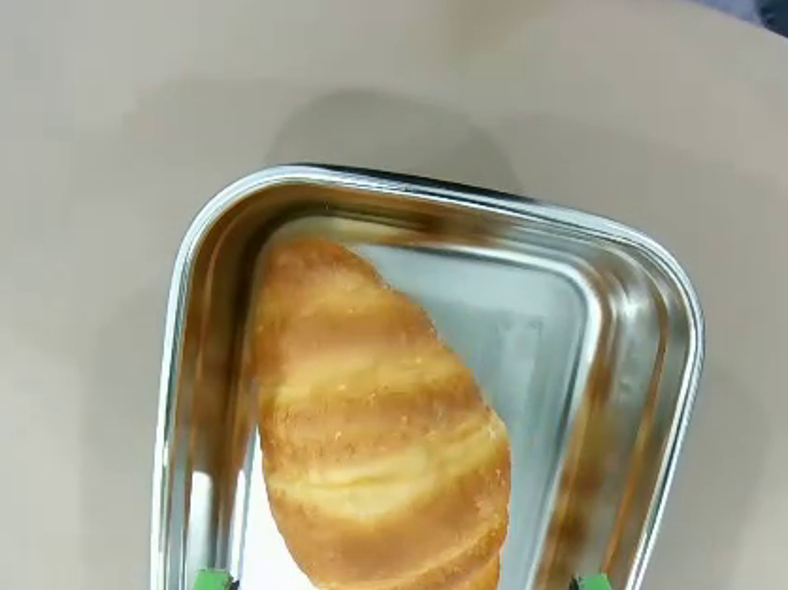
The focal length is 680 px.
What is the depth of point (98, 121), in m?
0.189
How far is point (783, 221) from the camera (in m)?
0.200
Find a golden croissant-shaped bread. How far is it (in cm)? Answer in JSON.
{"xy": [387, 449], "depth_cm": 17.0}
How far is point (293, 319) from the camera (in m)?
0.176
